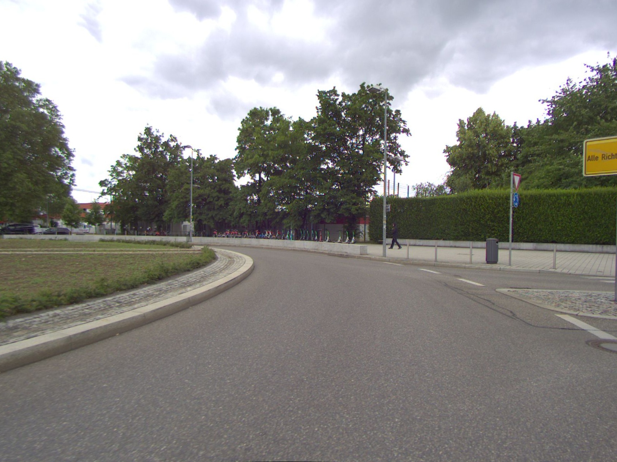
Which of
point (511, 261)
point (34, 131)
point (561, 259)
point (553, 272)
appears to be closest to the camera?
point (553, 272)

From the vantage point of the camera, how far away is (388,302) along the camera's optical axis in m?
7.44

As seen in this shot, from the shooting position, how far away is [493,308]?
721cm

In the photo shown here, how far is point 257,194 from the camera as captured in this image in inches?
1797

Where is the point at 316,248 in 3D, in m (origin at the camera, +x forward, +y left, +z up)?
(24.00, -0.50, -1.03)

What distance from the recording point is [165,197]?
56.0 m

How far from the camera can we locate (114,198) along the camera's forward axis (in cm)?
6092

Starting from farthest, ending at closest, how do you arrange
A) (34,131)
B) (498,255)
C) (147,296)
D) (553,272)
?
(34,131) → (498,255) → (553,272) → (147,296)

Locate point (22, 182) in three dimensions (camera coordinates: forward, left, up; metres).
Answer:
(43.38, 33.86, 5.55)

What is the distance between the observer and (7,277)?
7305 millimetres

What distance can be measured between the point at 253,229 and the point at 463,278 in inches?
1448

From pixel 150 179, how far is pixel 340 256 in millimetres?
45089

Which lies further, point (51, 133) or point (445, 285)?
point (51, 133)

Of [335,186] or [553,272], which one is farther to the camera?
[335,186]

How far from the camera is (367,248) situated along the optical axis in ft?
77.2

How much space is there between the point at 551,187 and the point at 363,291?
23.3 meters

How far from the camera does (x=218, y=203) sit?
48.4 meters

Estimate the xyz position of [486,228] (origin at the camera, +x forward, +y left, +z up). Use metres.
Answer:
(28.15, -12.83, 0.19)

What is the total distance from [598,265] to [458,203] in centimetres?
1390

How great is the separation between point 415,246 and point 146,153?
45.6m

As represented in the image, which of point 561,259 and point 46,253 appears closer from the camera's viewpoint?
point 46,253

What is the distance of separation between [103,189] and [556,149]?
63503mm

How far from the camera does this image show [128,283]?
7272mm
